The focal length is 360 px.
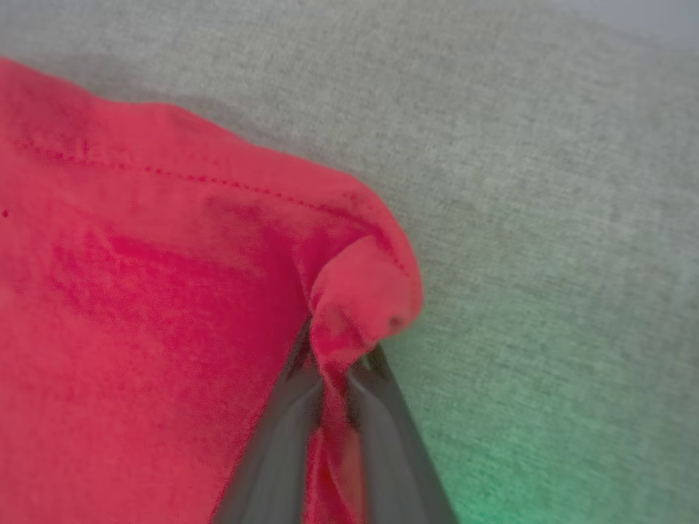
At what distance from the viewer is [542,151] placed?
128 mm

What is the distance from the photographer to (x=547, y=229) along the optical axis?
0.12m

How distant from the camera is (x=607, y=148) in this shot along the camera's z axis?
0.13 meters

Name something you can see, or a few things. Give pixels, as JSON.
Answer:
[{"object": "garment", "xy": [44, 291]}]

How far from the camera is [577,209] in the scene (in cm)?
12.6

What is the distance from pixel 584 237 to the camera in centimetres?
12.3
